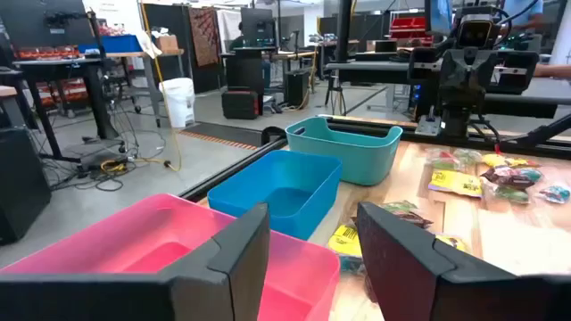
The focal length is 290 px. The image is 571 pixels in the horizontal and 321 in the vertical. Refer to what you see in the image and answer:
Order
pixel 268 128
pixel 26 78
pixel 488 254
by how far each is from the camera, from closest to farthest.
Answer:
pixel 488 254 → pixel 268 128 → pixel 26 78

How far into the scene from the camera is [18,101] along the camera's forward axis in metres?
2.235

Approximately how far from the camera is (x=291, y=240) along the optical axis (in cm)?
26.6

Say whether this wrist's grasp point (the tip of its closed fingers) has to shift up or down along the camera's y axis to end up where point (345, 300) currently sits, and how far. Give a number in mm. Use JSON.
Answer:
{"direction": "down", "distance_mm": 118}

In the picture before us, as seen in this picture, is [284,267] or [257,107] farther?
[257,107]

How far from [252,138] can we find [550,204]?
3.191 m

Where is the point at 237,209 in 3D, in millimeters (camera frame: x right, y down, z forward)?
(-58, 54, 335)

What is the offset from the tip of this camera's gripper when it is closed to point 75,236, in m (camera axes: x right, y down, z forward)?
(-0.228, 0.056, 0.183)

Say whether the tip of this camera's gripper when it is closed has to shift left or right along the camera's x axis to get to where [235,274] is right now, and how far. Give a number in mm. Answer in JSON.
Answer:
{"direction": "left", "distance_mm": 21}

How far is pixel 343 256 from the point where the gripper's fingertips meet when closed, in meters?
0.240

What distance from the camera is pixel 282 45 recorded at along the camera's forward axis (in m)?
4.899

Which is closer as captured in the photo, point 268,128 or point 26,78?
point 268,128

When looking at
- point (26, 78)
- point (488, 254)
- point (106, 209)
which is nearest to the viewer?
point (488, 254)

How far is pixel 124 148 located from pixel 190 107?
1.171 m

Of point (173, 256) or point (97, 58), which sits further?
point (97, 58)

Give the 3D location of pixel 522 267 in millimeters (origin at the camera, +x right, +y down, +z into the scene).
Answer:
(261, 116, 318)

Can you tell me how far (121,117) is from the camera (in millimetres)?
4253

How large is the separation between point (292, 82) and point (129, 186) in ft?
9.751

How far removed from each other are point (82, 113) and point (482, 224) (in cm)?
517.7

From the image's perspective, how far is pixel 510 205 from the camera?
43.1 centimetres

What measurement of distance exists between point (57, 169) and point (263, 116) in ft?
8.620

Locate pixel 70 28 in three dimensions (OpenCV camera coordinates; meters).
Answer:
(-2.012, -1.253, 2.649)

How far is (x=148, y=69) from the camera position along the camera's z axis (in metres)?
3.766

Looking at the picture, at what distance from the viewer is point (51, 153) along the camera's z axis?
2894 mm

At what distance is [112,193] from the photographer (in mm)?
2323

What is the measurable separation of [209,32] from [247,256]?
18.779 ft

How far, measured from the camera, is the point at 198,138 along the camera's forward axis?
357.0 cm
